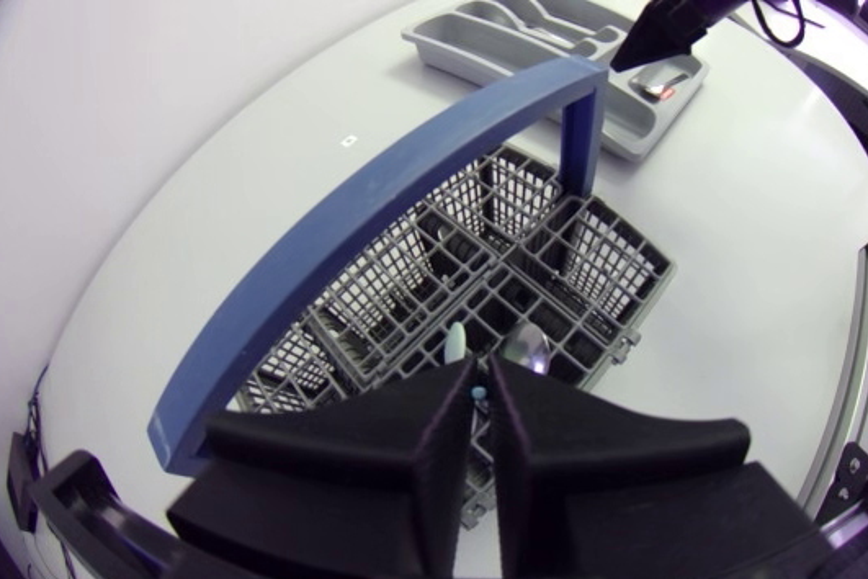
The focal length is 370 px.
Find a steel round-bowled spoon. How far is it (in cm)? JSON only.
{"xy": [525, 345], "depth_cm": 14.9}
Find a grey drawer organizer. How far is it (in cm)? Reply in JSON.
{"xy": [489, 38], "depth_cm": 43.9}
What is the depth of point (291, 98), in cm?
46.5
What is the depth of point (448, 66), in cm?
43.2
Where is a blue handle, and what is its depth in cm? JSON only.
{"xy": [311, 254], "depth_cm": 8.0}
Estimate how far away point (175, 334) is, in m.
0.301
